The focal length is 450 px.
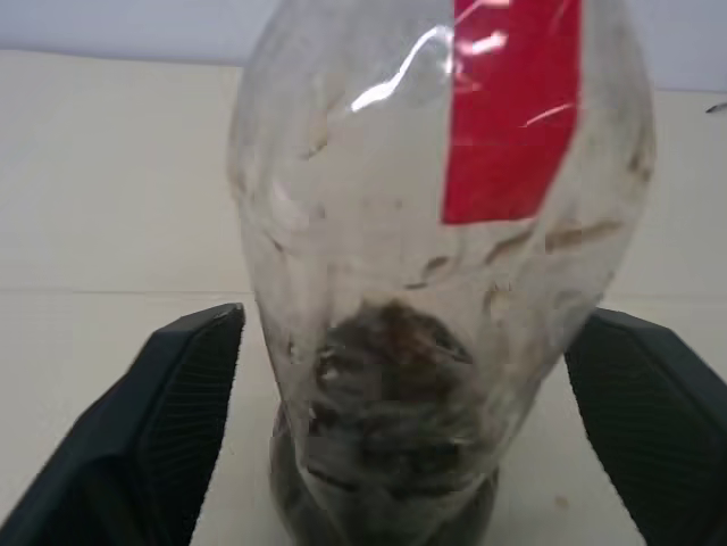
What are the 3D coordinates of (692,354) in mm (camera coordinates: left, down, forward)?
(-53, 13, 71)

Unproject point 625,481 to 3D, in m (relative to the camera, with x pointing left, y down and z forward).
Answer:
(-0.044, 0.035, 0.075)

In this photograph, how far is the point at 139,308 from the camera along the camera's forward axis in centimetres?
18.3

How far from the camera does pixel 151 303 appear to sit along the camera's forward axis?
0.607ft

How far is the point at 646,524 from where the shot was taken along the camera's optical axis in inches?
2.75

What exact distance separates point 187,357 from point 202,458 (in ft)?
0.059

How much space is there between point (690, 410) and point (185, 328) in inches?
3.14

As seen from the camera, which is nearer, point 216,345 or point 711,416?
point 711,416

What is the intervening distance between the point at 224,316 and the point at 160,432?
3.1cm

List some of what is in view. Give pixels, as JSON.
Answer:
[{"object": "bottle", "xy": [442, 284]}]

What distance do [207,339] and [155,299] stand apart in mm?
123

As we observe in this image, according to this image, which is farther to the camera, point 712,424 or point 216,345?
point 216,345

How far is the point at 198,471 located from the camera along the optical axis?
2.84 inches

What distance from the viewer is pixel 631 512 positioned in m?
0.074

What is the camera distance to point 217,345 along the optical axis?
84 millimetres

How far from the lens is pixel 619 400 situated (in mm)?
77

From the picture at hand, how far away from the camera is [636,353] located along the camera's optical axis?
2.89 inches
